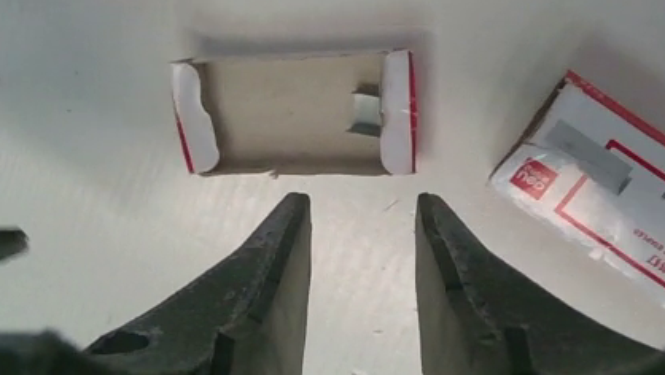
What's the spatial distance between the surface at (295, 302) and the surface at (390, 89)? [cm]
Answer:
10.5 centimeters or so.
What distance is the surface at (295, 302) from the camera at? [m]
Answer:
0.110 meters from the camera.
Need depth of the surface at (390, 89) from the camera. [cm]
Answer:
Close to 20.1 centimeters.
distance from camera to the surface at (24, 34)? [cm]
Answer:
I'd say 24.4 centimeters.
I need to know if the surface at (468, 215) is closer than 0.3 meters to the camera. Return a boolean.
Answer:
true
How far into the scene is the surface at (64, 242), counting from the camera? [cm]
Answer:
26.2 centimeters.
